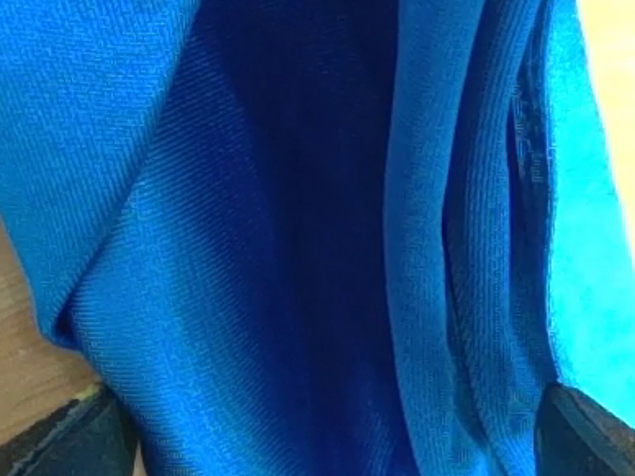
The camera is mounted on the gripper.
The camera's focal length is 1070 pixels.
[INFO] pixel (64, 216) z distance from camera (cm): 13.2
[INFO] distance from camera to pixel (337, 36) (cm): 15.1
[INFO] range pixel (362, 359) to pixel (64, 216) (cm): 5.4
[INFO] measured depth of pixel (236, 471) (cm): 14.8
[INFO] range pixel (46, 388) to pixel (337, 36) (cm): 6.4
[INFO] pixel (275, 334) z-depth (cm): 15.2
